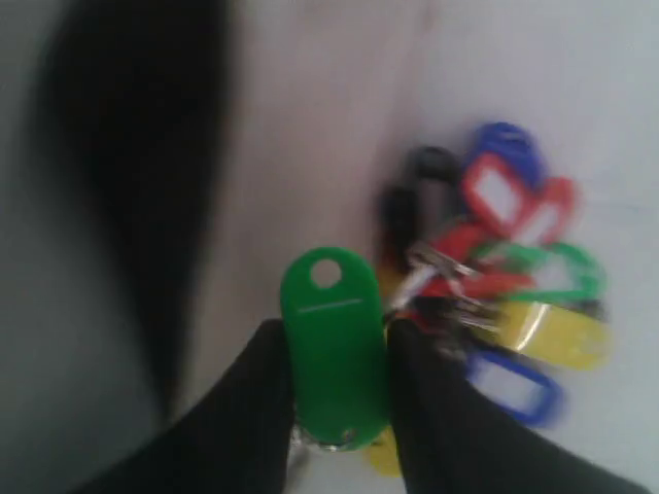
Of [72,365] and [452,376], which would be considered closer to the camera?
[452,376]

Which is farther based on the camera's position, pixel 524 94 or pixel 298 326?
pixel 524 94

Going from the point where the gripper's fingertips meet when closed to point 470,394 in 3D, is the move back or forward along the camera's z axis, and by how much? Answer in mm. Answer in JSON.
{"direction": "back", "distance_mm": 36}

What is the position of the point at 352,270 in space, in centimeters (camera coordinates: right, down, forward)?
(0.5, 1.0, 11.1)

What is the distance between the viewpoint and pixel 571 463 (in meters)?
0.063

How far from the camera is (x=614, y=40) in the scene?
0.219m

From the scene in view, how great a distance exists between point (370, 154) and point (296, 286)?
11.3 cm

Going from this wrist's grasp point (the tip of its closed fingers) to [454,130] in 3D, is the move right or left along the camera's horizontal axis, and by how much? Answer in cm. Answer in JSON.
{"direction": "right", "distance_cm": 5.2}

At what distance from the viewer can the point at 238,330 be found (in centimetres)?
21.0

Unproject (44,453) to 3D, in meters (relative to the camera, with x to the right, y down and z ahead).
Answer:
(-0.102, 0.082, 0.185)

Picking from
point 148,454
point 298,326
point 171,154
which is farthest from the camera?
point 171,154

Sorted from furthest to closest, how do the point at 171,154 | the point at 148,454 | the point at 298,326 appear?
the point at 171,154, the point at 298,326, the point at 148,454

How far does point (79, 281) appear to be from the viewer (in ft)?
0.561

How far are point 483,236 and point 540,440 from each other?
0.443ft

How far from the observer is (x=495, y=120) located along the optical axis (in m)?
0.216

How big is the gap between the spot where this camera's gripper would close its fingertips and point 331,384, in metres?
0.010

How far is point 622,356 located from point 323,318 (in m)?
0.179

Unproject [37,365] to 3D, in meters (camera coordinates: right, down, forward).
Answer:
(-0.097, 0.047, 0.171)

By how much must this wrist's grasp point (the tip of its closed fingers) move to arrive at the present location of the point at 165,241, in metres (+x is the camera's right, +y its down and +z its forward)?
(-0.062, -0.028, 0.068)

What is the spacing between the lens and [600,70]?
0.719ft

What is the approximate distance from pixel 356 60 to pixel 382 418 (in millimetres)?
148

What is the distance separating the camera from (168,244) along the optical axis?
0.623 ft

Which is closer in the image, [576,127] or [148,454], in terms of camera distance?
[148,454]

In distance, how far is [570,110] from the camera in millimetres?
219

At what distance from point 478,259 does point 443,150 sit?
48 millimetres

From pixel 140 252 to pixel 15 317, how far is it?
0.042m

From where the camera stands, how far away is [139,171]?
0.567ft
